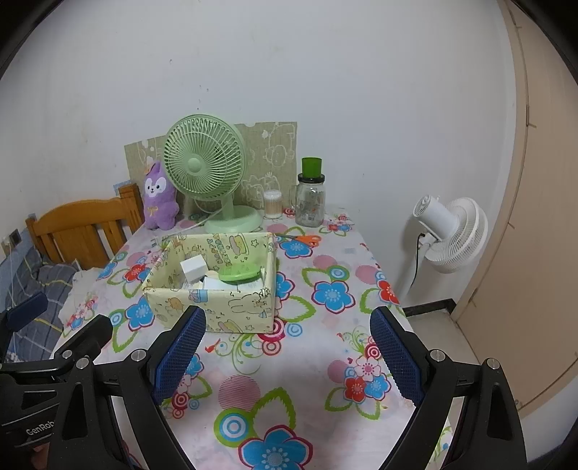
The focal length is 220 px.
In this photo, of the spot at pixel 298,99 and the spot at pixel 246,344, the more distant one is the spot at pixel 298,99.
Between the spot at pixel 185,348 and the spot at pixel 125,254, the one that lies farther from the camera is the spot at pixel 125,254.
Measured from the camera, the closer of the spot at pixel 312,317 and the spot at pixel 462,298 is the spot at pixel 312,317.
The depth at the spot at pixel 415,252 is 0.888 m.
The distance separating the spot at pixel 312,317 and the spot at pixel 462,298 is roughly 1.246 m.
